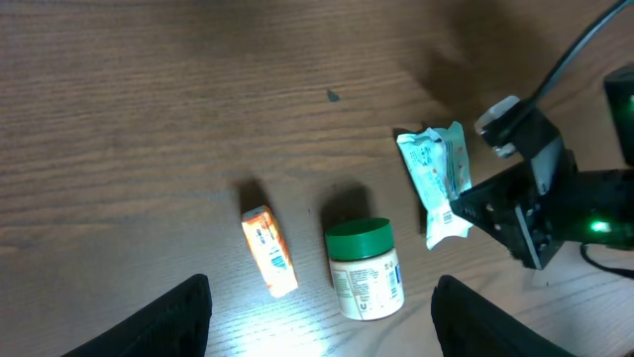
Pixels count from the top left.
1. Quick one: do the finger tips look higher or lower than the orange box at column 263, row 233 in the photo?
Lower
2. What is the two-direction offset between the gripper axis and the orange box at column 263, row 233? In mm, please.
48 mm to the left, then 91 mm down
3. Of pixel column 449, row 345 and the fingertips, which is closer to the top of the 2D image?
The fingertips
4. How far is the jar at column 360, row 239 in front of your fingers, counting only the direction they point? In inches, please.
About 6.5 in
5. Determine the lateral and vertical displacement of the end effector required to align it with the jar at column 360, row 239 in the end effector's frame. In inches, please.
1.5 in to the right, then 4.1 in down
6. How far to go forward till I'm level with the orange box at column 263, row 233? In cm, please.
About 15.6 cm
